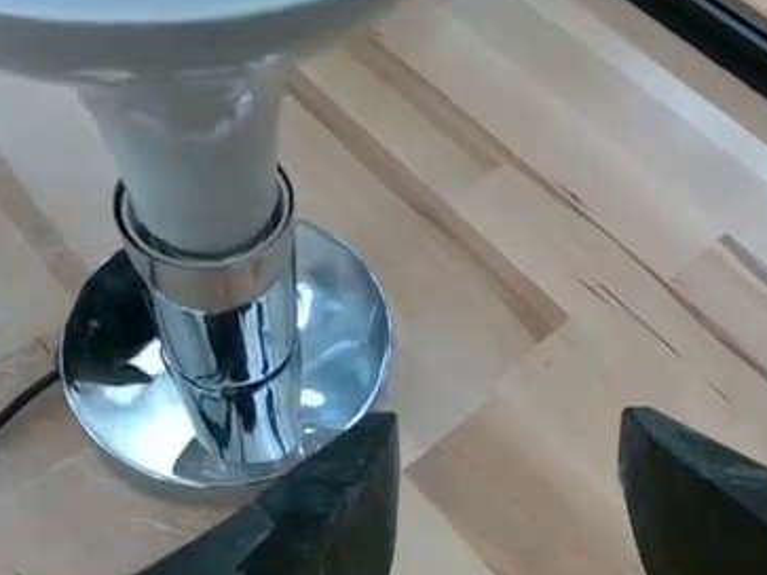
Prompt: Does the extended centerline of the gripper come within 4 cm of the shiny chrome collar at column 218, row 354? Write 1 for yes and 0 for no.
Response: 0

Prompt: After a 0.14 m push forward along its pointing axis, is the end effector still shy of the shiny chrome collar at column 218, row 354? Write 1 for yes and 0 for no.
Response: 0

